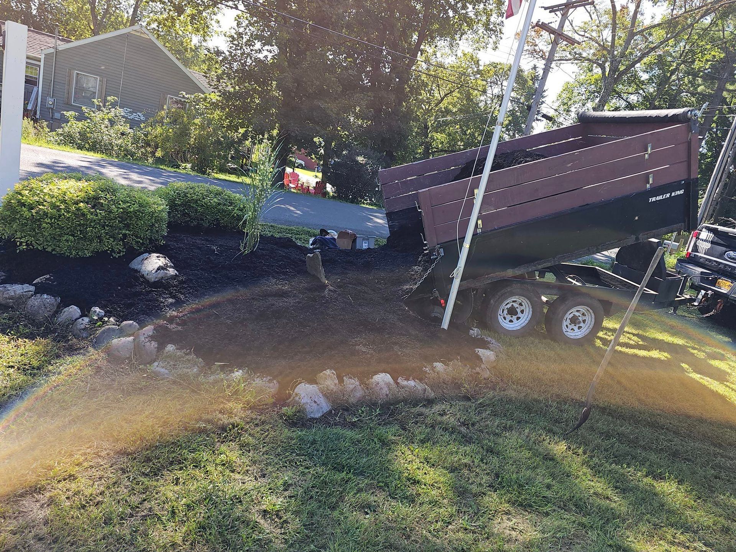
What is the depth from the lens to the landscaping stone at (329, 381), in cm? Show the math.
Edges: (316, 380), (338, 380)
Physical span parallel to the image plane ≈ 18.2 cm
Apparent span = 338 - 316 = 22 px
Focal length ≈ 460 px
Distance from the camera = focal length · physical span / apparent span = 460 · 18.2 / 22 = 380.5 cm
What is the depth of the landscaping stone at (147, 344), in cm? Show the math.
Edges: (147, 325), (149, 363)
Physical span parallel to the image plane ≈ 30.5 cm
Apparent span = √((149 - 147)² + (363 - 325)²) = 38 px
Distance from the camera = focal length · physical span / apparent span = 460 · 30.5 / 38 = 369.2 cm
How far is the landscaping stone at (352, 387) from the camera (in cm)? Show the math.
Edges: (352, 377), (352, 402)
Physical span parallel to the image plane ≈ 20.9 cm
Apparent span = 402 - 377 = 25 px
Distance from the camera = focal length · physical span / apparent span = 460 · 20.9 / 25 = 384.6 cm
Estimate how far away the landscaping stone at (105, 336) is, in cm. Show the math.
Edges: (93, 343), (119, 327)
Physical span parallel to the image plane ≈ 25.6 cm
Apparent span = √((119 - 93)² + (343 - 327)²) = 31 px
Distance from the camera = focal length · physical span / apparent span = 460 · 25.6 / 31 = 379.9 cm
